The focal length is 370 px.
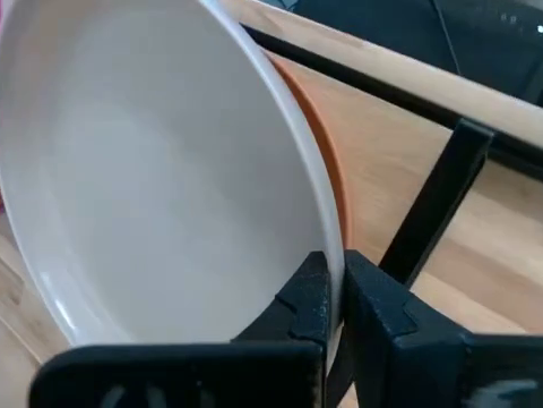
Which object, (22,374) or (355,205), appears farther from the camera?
(22,374)

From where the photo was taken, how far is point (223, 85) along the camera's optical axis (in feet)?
0.38

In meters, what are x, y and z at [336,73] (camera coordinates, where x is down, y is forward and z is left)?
(-0.110, 0.305, -0.055)

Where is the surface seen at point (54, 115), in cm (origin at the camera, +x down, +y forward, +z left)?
(-3.8, 16.5, 9.3)

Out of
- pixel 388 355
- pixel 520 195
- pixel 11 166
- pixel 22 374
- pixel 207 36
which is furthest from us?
pixel 22 374

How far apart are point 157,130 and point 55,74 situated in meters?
0.05

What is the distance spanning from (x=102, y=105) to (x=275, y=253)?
94mm

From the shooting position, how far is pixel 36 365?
1.789 feet

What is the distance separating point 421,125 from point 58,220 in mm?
168

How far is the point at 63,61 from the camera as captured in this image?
0.15m

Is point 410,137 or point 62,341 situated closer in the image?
point 410,137

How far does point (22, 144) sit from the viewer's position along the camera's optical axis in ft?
0.57

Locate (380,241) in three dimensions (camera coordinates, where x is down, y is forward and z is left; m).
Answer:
(0.016, 0.152, -0.046)

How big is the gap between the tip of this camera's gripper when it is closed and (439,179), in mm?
43

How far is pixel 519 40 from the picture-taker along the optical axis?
0.52m

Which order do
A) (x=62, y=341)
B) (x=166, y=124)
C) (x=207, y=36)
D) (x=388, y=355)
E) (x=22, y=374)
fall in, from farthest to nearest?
1. (x=22, y=374)
2. (x=62, y=341)
3. (x=166, y=124)
4. (x=207, y=36)
5. (x=388, y=355)

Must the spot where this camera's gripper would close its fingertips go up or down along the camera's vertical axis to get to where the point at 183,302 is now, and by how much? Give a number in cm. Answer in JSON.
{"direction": "down", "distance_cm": 2.1}

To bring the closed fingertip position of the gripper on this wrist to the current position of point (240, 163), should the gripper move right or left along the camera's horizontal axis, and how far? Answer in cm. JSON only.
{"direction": "left", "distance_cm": 2.9}

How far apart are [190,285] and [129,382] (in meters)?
0.12

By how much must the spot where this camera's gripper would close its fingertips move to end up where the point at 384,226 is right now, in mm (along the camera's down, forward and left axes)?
(-10, 44, -28)

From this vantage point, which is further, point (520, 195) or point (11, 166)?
point (520, 195)

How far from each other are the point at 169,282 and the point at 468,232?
0.22 metres

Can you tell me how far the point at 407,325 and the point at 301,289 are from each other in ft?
0.08

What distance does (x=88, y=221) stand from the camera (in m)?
0.17

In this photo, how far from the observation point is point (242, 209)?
129 millimetres

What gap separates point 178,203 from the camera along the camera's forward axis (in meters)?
0.15

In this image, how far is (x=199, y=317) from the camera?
150 millimetres
